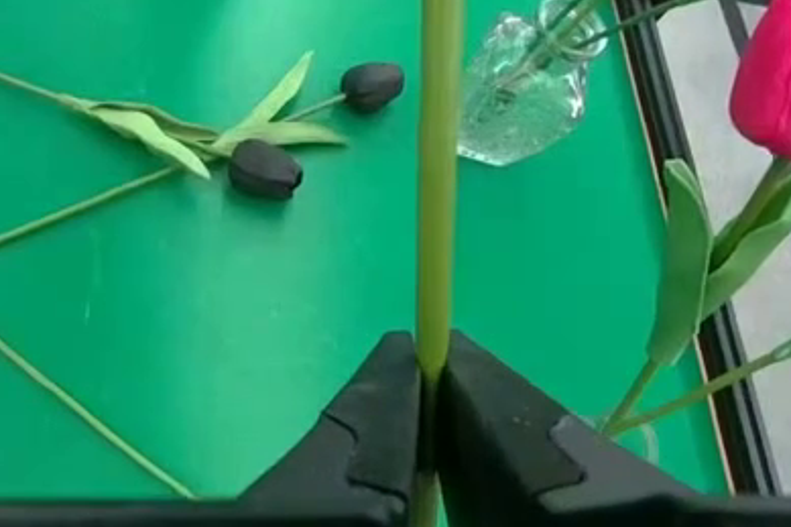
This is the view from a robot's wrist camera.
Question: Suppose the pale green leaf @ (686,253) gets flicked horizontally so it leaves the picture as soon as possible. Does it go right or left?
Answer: right

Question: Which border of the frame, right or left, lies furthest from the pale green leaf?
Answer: left

